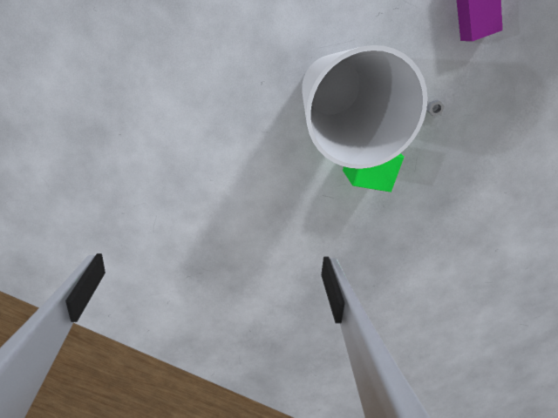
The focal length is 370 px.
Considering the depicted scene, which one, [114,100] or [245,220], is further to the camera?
[245,220]

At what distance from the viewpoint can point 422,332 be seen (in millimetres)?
501

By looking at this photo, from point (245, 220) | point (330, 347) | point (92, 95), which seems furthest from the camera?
point (330, 347)

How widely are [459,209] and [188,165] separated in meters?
0.298

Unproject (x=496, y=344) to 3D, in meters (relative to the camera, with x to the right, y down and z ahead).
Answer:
(0.294, 0.184, 0.520)

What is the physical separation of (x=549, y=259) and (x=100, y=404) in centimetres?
185.8

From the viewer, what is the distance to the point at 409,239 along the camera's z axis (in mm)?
434

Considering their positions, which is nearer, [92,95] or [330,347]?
[92,95]

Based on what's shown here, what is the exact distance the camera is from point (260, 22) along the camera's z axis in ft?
1.061

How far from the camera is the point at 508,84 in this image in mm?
365

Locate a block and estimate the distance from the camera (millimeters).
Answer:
[376,175], 348 millimeters

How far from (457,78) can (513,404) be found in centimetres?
50.7

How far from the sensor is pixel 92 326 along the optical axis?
0.457 metres

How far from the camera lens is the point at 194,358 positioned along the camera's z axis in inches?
19.41

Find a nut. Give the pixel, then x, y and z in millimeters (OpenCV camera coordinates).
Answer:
(438, 110), at (153, -96, 368)

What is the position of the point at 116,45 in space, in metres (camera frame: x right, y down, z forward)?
(-0.144, -0.144, 0.321)

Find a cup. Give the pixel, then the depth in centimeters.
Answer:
[364, 104], 33.7 centimeters

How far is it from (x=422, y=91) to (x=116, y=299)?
1.297 ft

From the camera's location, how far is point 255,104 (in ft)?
1.160

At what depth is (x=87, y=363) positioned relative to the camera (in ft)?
5.086
